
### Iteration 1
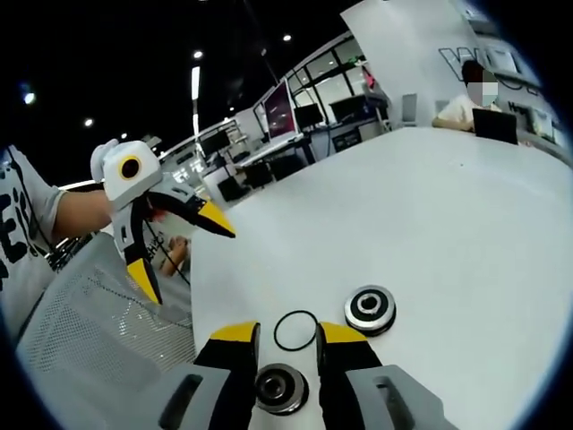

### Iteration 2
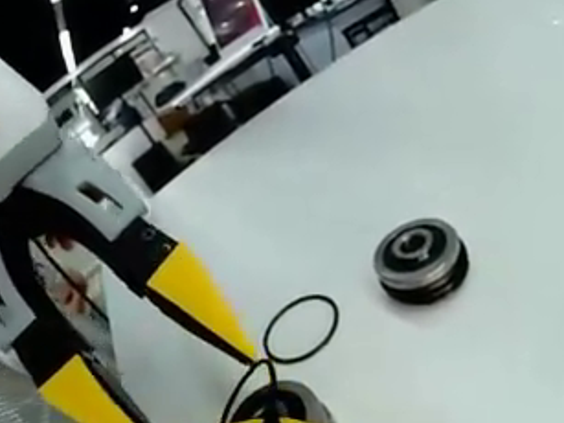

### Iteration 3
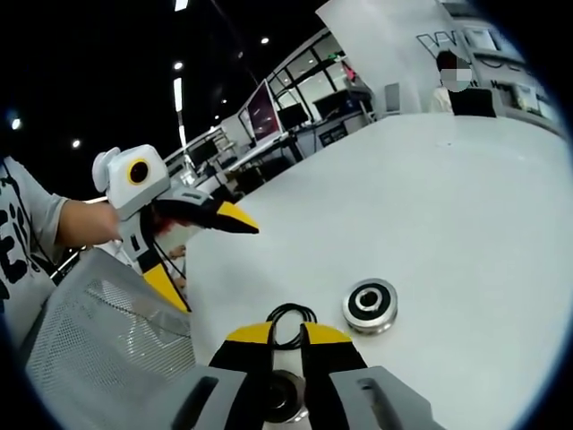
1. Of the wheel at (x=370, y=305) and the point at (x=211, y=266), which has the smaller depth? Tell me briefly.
The wheel at (x=370, y=305).
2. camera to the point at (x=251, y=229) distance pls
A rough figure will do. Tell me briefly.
The camera is 19 cm from the point at (x=251, y=229).
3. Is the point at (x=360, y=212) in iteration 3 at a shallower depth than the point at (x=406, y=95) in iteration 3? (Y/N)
Y
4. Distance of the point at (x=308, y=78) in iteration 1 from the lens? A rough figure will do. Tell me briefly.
The point at (x=308, y=78) in iteration 1 sits about 300 cm away.
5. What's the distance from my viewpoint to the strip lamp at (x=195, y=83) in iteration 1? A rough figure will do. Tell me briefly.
Maybe 199 cm.
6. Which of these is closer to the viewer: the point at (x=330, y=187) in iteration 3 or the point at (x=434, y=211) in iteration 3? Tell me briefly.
The point at (x=434, y=211) in iteration 3, I think.
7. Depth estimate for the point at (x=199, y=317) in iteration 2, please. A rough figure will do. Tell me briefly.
About 13 cm.
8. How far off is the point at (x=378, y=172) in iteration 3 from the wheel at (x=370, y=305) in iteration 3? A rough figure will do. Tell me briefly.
approx 28 cm
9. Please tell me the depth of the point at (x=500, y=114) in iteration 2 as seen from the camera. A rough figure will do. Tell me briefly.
Roughly 26 cm from the viewpoint.
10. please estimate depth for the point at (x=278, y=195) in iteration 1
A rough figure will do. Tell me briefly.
Estimated at 50 cm.
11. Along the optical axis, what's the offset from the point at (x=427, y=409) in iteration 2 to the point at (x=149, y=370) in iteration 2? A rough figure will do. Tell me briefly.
Looks like 11 cm.
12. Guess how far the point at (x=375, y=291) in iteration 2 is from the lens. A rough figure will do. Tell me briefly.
Its depth is about 19 cm.
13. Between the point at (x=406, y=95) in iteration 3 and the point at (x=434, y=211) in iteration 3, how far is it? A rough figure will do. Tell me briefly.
I'd say 217 cm.
